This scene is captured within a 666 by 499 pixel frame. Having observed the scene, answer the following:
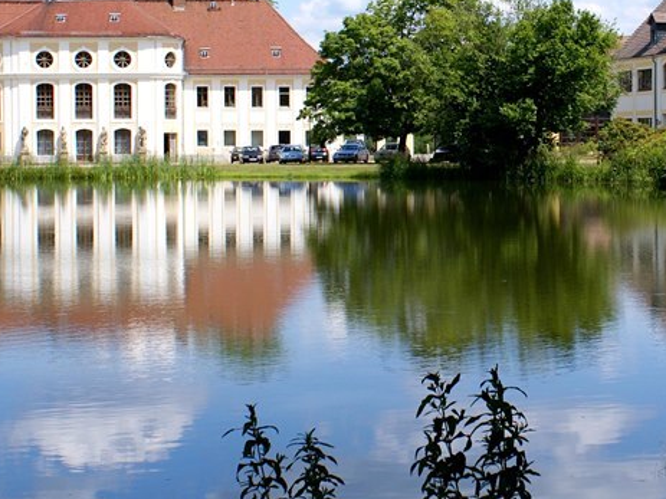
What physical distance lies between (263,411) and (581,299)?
25.6 ft

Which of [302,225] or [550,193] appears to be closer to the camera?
[302,225]

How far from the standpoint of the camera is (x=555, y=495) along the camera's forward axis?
8.65 m

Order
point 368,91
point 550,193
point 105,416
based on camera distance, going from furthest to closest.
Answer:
1. point 368,91
2. point 550,193
3. point 105,416

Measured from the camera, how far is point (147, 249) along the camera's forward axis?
2625 cm

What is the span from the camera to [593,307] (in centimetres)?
1729

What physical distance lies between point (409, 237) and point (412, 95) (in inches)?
1487

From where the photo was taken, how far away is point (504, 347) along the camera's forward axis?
14067 mm

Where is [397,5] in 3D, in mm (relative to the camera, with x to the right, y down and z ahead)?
(3390, -12879, 70207)

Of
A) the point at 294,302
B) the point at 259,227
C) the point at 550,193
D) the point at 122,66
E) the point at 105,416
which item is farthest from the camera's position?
the point at 122,66

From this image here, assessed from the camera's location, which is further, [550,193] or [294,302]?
[550,193]

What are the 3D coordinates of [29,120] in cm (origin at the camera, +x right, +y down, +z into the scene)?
(-1777, -766, 8046)

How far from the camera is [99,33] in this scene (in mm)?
80066

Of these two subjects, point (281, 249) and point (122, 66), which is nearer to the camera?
point (281, 249)

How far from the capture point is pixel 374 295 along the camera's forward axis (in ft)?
61.1

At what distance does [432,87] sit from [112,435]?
5133cm

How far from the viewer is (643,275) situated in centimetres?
2073

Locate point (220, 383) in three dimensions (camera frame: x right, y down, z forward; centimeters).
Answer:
(-102, 122, 1259)

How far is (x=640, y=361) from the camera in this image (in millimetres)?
13246

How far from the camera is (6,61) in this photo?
80386 mm

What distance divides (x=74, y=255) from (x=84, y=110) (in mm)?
57040

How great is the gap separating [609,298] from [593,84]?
36312mm

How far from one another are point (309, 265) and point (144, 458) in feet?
42.6
